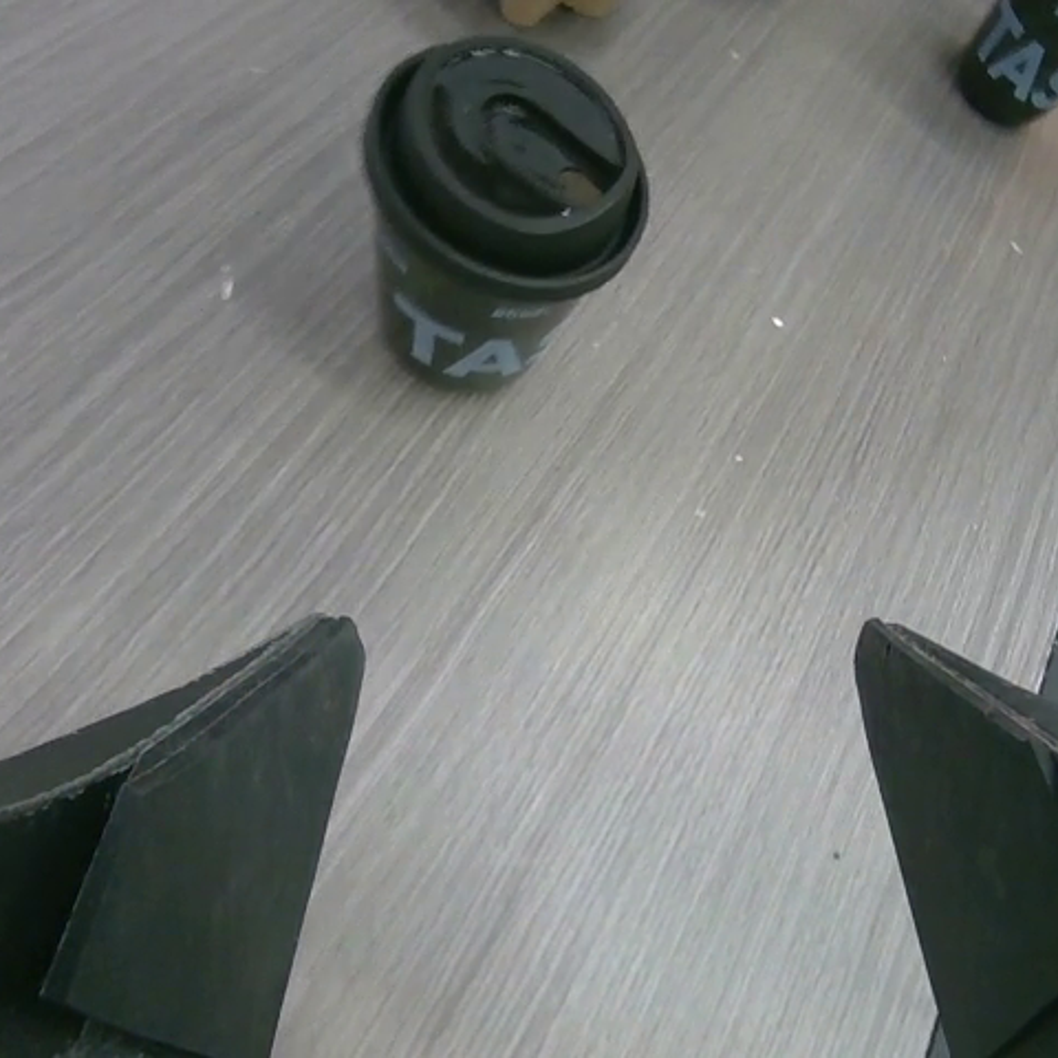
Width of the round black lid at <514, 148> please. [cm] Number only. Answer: 7.0
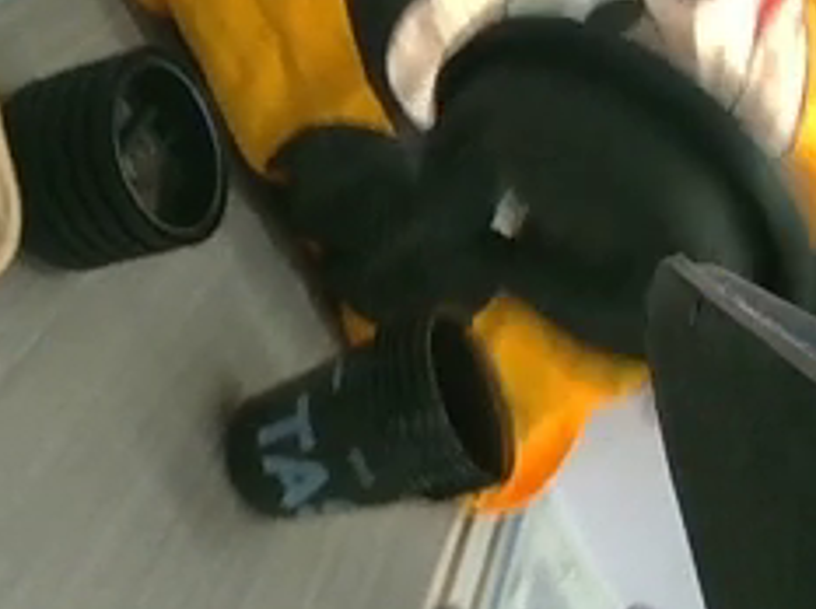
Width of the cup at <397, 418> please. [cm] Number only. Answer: 7.2
